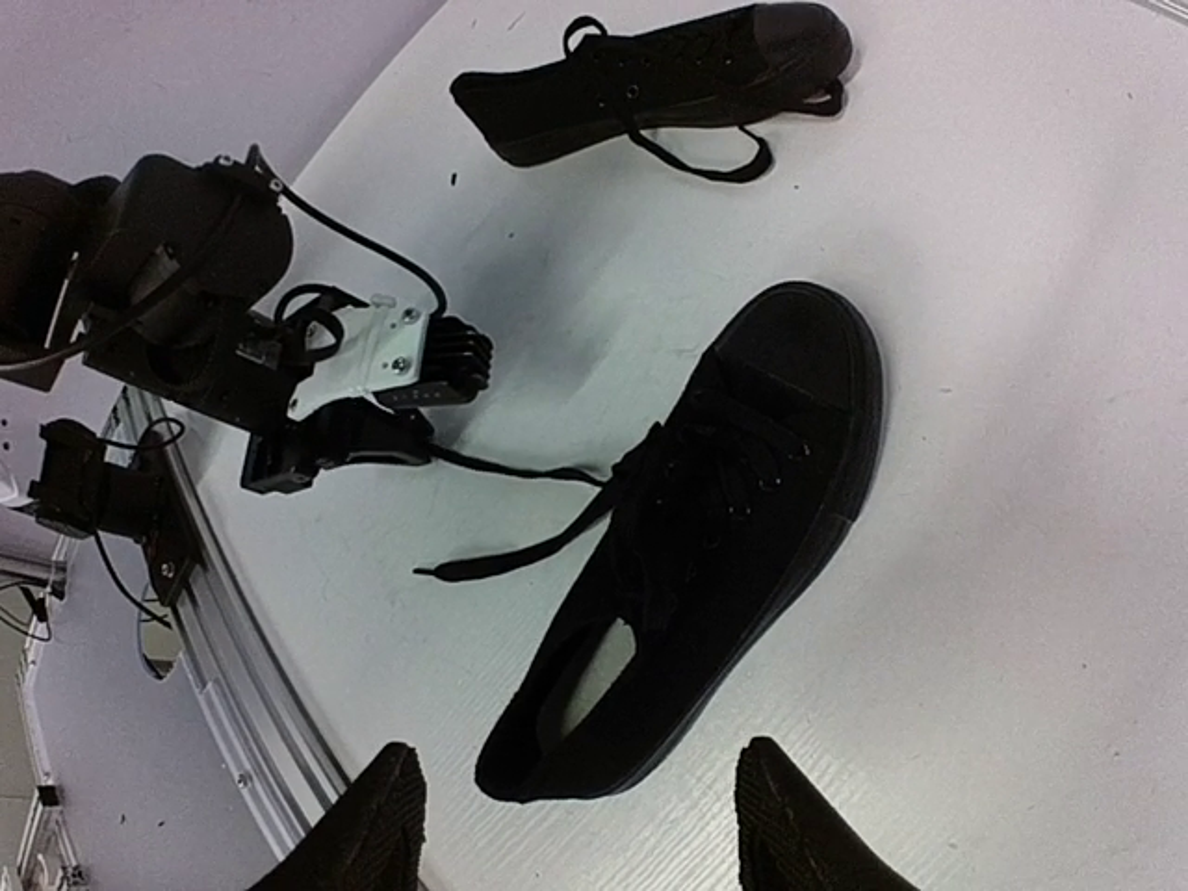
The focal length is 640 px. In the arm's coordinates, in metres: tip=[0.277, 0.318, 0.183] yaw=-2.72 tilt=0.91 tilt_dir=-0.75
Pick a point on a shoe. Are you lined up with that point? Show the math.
Shoe: at (752, 64)
Going straight down, the gripper lands at: (782, 699)
Offset right in the picture ≈ 0.037 m (as if seen from straight overhead; perspective puts the point's pixel left of the landing spot)
Offset up in the picture ≈ 0.321 m
Picture right, in the arm's axes = (cos(yaw), sin(yaw)) = (cos(-2.72), sin(-2.72)) = (-0.912, -0.409)
Picture up, in the arm's axes = (-sin(yaw), cos(yaw)) = (0.409, -0.912)
Move = offset right * picture right + offset up * picture up = 0.037 * (-0.912, -0.409) + 0.321 * (0.409, -0.912) = (0.098, -0.308) m
New position = tip + move = (0.277, 0.318) + (0.098, -0.308) = (0.375, 0.010) m
Distance to move = sqrt(0.098^2 + (-0.308)^2) = 0.323 m
Lined up (within 0.02 m)? 0.323 >= 0.02, so no
